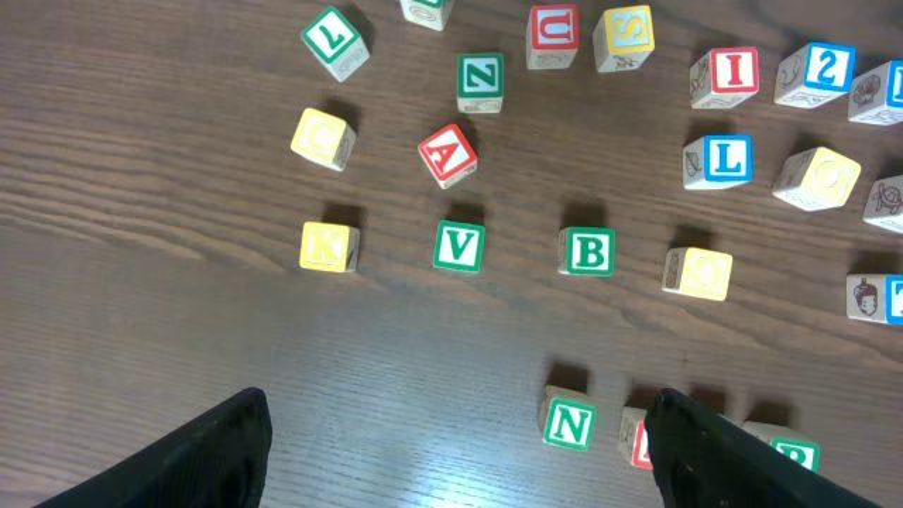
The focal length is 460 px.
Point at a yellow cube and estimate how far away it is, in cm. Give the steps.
Pixel: (697, 267)
Opposite edges: (693, 295), (701, 249)
Span in pixels = √((701 − 693)² + (295 − 249)²) = 47 px
Actual span ≈ 2.9 cm
Distance from the camera = focal length × actual span ÷ span in pixels = 460 × 2.9 ÷ 47 = 28.4 cm
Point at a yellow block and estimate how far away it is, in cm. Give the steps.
Pixel: (318, 134)
Opposite edges: (296, 128), (339, 144)
Span in pixels = √((339 − 296)² + (144 − 128)²) = 46 px
Actual span ≈ 3.0 cm
Distance from the camera = focal length × actual span ÷ span in pixels = 460 × 3.0 ÷ 46 = 30.0 cm
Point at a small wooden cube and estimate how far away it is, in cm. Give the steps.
Pixel: (725, 69)
Opposite edges: (724, 48), (724, 107)
Span in pixels = 107 − 48 = 59 px
Actual span ≈ 3.8 cm
Distance from the camera = focal length × actual span ÷ span in pixels = 460 × 3.8 ÷ 59 = 29.6 cm
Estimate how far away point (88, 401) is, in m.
0.33
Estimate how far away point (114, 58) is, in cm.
33.5
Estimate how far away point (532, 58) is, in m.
0.31
